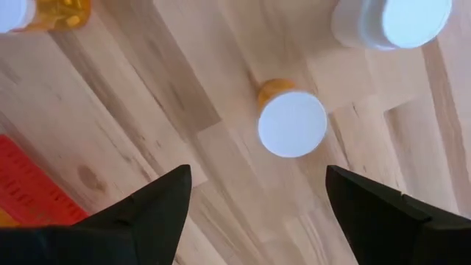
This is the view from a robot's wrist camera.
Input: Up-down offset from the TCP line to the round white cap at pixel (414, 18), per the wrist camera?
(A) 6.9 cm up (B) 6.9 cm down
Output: (A) 6.9 cm up
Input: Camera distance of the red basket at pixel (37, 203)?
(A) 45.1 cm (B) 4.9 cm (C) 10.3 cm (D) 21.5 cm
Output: (D) 21.5 cm
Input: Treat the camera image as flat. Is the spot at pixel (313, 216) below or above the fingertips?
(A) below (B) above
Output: (A) below
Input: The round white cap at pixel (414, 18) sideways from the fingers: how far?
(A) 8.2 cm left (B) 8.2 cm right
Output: (B) 8.2 cm right
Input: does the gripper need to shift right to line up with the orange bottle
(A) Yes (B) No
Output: (B) No
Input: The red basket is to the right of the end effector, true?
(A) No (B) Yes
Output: (A) No
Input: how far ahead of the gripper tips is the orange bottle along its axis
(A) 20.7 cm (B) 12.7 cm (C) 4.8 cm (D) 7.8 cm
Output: (C) 4.8 cm
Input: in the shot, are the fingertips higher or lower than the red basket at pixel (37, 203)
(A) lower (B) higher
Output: (B) higher
